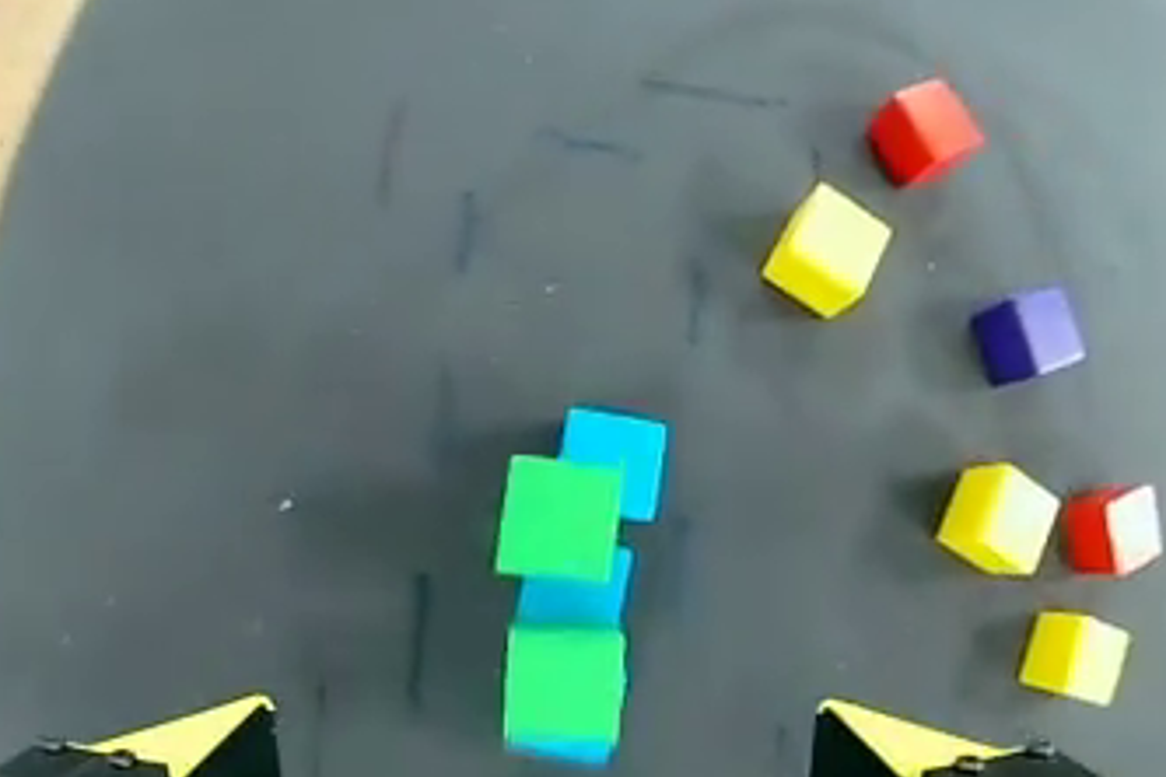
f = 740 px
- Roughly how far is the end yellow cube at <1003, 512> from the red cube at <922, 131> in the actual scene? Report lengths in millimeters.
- 143 mm.
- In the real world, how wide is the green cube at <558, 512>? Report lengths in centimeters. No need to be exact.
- 3 cm.
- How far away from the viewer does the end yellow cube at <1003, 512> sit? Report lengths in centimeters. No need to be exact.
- 22 cm.
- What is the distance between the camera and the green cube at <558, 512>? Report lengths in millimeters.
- 189 mm.
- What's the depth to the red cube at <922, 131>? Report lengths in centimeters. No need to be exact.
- 23 cm.
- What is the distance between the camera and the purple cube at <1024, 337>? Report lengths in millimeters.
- 227 mm.
